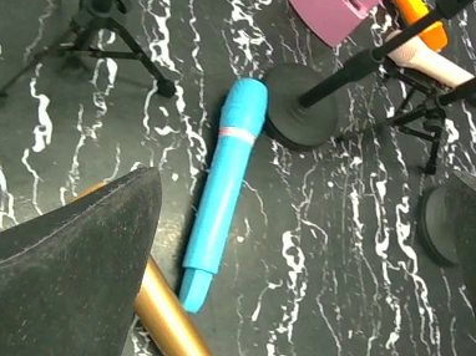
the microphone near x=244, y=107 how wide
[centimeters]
3.2 centimeters

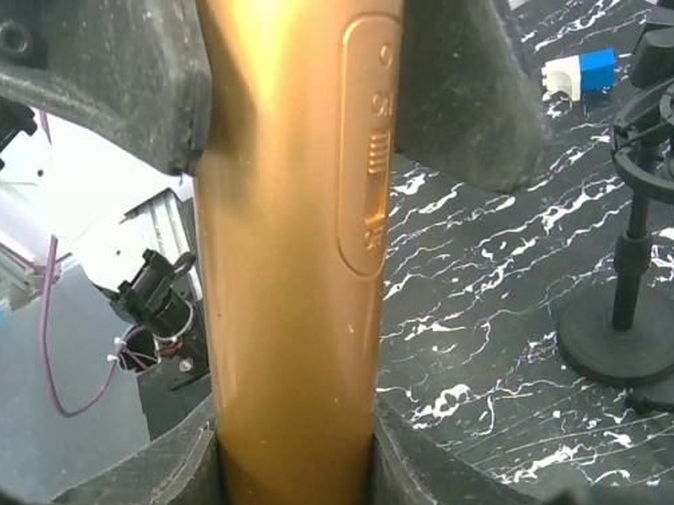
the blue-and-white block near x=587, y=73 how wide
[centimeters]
4.7 centimeters

